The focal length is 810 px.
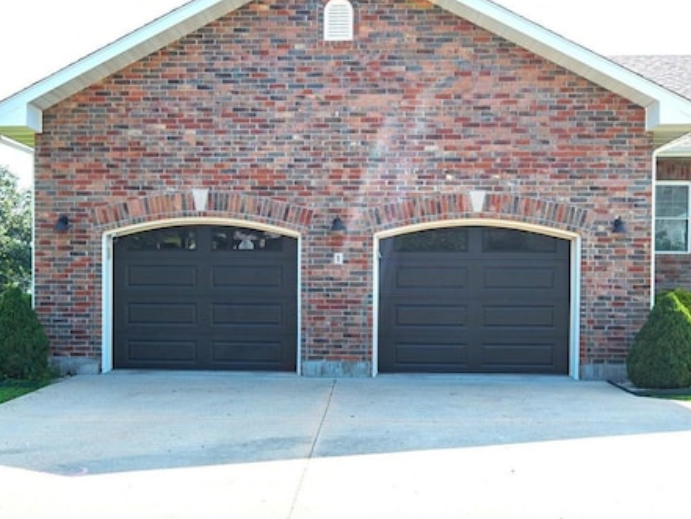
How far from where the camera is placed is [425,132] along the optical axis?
1179 centimetres

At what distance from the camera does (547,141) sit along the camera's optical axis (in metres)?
11.7

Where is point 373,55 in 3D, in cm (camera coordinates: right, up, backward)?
(41, 298, -1184)

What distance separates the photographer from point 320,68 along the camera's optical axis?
1189cm

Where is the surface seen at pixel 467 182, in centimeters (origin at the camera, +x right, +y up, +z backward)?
(178, 112, -1176)

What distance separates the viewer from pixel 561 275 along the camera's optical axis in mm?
12036

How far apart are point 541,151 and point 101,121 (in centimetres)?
648

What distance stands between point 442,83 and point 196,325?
5138 mm

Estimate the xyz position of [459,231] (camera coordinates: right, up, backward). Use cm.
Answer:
(172, 42, -1213)

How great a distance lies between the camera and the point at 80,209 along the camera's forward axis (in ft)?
39.5

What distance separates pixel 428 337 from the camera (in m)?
12.2

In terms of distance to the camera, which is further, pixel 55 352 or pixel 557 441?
pixel 55 352

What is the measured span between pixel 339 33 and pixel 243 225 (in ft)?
10.3

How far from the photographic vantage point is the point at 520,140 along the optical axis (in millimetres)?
11749

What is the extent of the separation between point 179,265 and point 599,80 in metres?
6.73

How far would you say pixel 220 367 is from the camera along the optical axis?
12355 mm

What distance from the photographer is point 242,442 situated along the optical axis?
7.63m

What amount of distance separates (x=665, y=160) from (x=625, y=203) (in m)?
2.70

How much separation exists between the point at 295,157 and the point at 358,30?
6.80ft

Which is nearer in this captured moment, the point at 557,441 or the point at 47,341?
the point at 557,441

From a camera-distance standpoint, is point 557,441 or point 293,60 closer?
point 557,441
